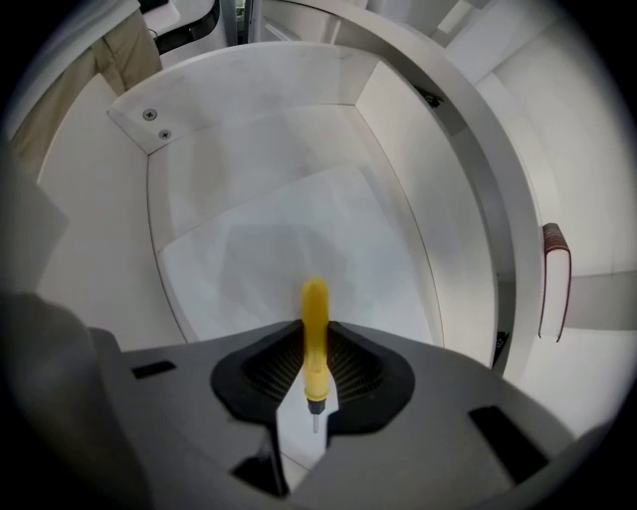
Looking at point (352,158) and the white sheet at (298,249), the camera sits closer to the white sheet at (298,249).
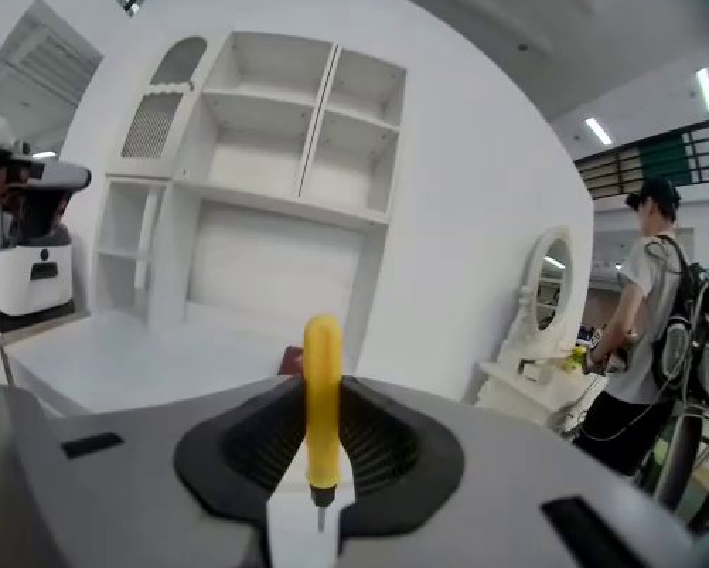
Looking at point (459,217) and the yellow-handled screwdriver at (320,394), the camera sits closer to the yellow-handled screwdriver at (320,394).
